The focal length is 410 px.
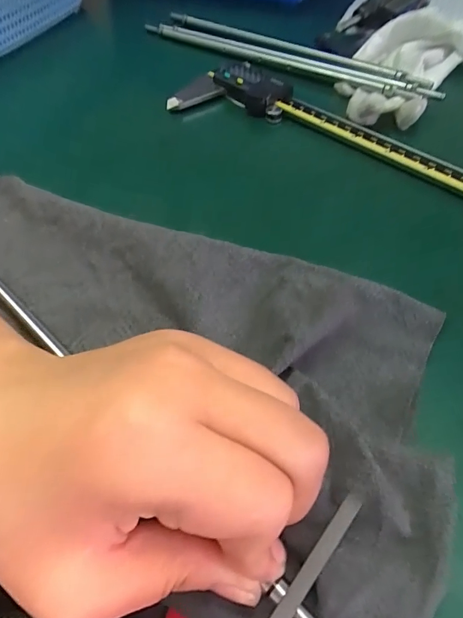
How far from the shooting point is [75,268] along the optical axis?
0.701 feet

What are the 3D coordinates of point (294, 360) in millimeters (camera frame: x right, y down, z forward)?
(24, 20, 159)

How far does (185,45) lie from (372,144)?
0.229 m

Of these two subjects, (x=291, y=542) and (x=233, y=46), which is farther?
(x=233, y=46)

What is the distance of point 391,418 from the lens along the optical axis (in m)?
0.153

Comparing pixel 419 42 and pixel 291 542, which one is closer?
pixel 291 542

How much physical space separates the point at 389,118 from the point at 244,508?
269mm

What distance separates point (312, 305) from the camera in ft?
0.566

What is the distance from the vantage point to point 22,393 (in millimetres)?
128

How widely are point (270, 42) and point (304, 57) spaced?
42 millimetres

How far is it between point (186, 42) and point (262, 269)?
0.295 meters

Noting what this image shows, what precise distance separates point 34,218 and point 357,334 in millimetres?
184

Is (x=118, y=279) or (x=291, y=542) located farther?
(x=118, y=279)

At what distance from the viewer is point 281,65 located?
31.8cm

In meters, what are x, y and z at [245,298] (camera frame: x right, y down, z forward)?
(0.007, -0.005, 0.186)

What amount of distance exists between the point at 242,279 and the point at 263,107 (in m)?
0.164

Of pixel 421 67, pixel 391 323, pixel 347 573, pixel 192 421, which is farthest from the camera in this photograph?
pixel 421 67

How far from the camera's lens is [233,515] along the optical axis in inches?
3.80

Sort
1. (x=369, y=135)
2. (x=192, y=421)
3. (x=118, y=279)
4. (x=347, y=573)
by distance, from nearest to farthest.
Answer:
(x=192, y=421)
(x=347, y=573)
(x=118, y=279)
(x=369, y=135)

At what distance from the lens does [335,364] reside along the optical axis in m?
0.165

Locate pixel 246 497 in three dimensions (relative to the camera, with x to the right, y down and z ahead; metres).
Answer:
(0.004, 0.044, 0.099)

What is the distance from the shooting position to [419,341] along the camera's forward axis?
16.9 cm

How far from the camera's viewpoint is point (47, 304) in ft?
0.671
